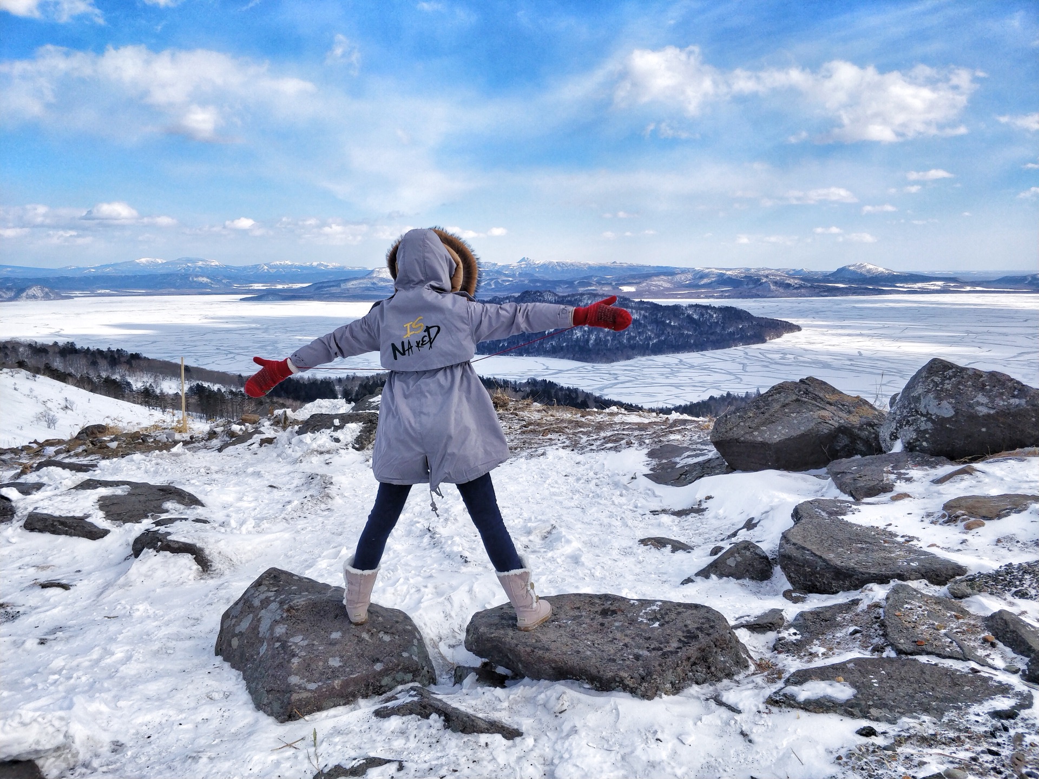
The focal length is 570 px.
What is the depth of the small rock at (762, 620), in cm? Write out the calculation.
Opposite edges: (732, 628), (782, 610)
Real size ≈ 27.1 cm
Size in pixels = √((782 − 732)² + (628 − 610)²) = 53 px
Depth = focal length × real size / size in pixels = 570 × 27.1 / 53 = 291.5 cm
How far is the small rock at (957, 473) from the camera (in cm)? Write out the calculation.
Opposite edges: (931, 482), (976, 468)
Real size ≈ 35.6 cm
Size in pixels = √((976 − 931)² + (482 − 468)²) = 47 px
Depth = focal length × real size / size in pixels = 570 × 35.6 / 47 = 431.7 cm
